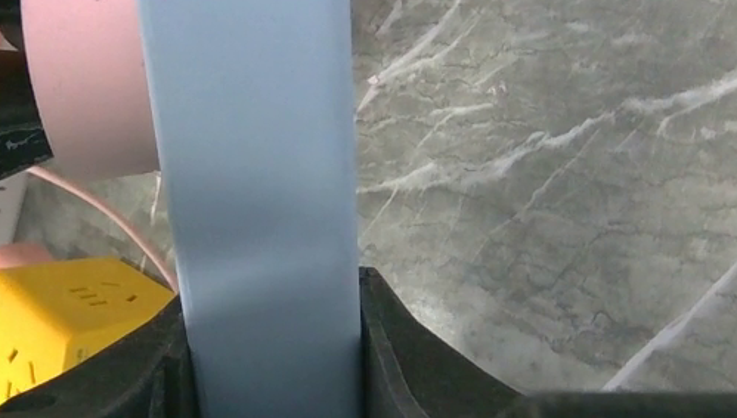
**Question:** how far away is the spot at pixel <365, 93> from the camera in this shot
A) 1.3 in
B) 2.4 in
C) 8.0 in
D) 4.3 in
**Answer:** C

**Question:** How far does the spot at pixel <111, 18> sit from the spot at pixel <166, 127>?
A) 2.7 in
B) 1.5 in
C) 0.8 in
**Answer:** C

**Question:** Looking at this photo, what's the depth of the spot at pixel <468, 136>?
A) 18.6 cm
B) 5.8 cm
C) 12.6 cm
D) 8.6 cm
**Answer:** A

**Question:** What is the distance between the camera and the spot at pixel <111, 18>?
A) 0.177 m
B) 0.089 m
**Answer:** B

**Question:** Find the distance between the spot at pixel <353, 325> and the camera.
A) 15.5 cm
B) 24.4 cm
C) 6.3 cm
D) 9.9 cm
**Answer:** D

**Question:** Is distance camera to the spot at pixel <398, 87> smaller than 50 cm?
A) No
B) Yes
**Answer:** B

